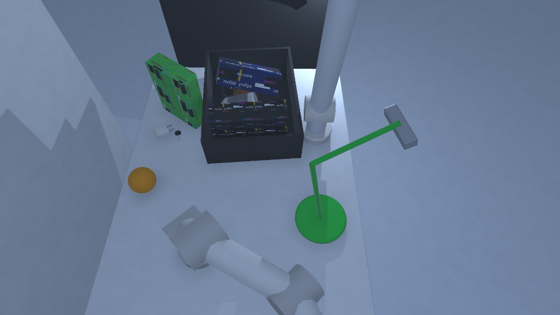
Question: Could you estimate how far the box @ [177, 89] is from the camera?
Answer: 97.2cm

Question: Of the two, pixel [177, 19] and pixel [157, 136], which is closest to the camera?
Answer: pixel [157, 136]

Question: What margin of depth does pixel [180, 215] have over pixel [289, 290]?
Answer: 14.4cm

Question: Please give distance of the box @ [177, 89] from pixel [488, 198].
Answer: 173.9cm

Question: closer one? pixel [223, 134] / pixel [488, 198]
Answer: pixel [223, 134]

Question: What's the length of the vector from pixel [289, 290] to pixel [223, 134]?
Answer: 50.4cm

